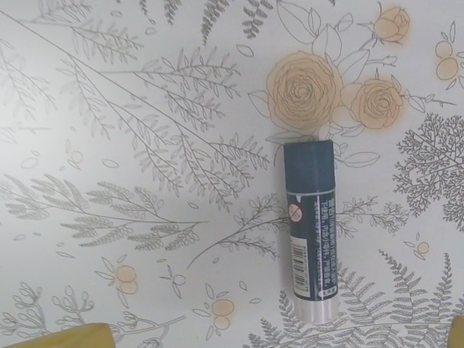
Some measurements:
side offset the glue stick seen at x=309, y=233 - 17 mm right
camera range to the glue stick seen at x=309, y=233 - 171 mm
